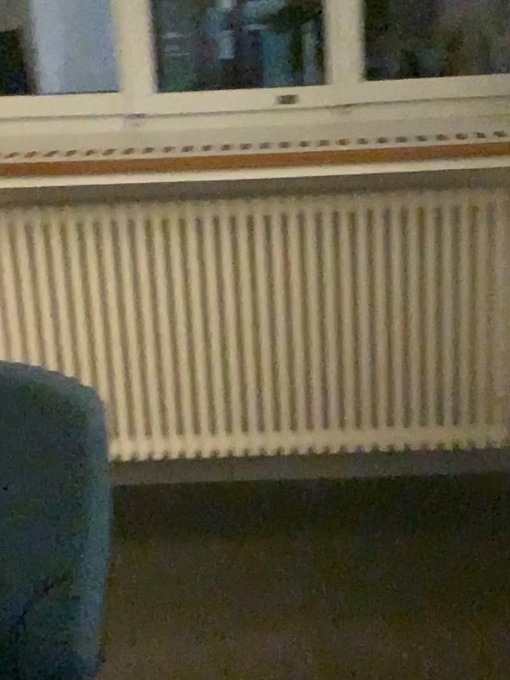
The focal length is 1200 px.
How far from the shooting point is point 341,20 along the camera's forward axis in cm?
320

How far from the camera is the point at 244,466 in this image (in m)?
3.46

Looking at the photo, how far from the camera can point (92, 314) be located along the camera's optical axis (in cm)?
332

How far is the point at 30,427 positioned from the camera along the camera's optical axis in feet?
4.74

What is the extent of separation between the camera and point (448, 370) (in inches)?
132

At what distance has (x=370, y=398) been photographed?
11.1 feet

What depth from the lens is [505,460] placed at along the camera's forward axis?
11.2 feet

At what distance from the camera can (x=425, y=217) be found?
323 centimetres

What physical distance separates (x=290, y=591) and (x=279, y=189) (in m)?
1.05

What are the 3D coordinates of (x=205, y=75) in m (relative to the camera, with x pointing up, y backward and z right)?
(0.73, -3.32, -0.14)

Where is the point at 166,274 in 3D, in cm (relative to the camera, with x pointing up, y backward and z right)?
(18, -330, -24)

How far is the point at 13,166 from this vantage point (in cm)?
309

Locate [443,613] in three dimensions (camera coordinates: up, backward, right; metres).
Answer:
(-0.63, -2.78, 0.43)

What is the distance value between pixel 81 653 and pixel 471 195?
2.11 metres
